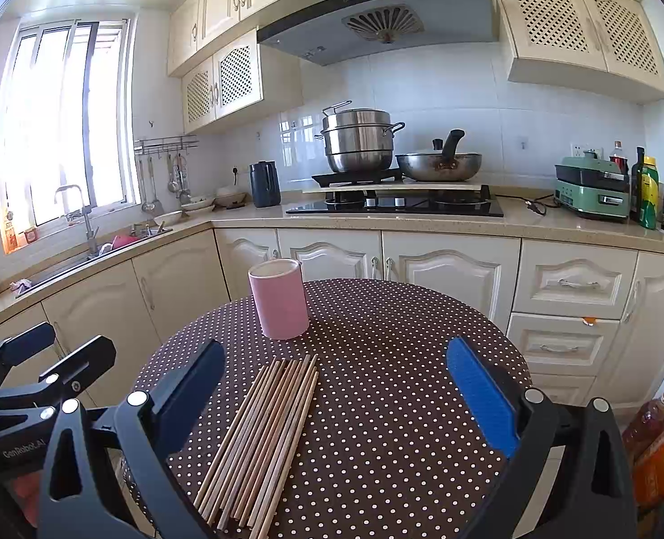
please estimate depth for the point at (219, 42)
In centimeters, please. Say it as you would aloud.
one hundred four centimetres
please estimate depth for the point at (242, 357)
In centimeters, please. Say it as you would aloud.
thirty-nine centimetres
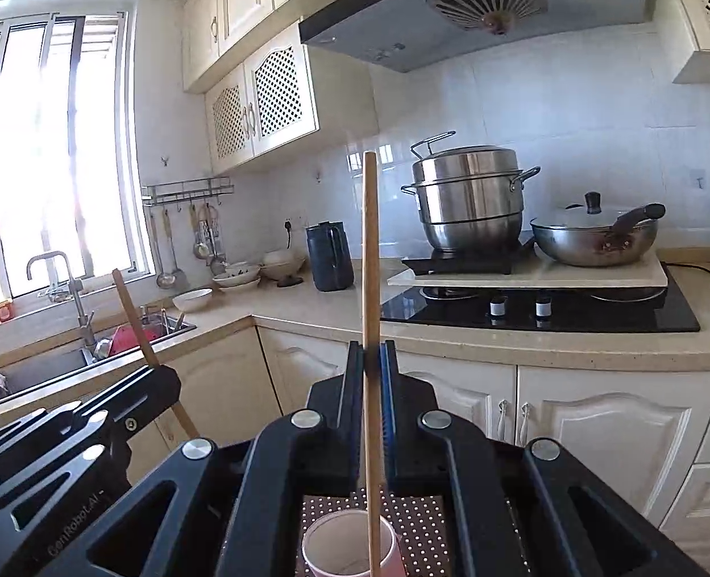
please estimate depth for the point at (226, 308)
In centimeters, please. Say it as you would aloud.
one hundred twenty-three centimetres
please estimate depth for the point at (544, 224)
In centimeters, please. Say it as you would aloud.
sixty-eight centimetres
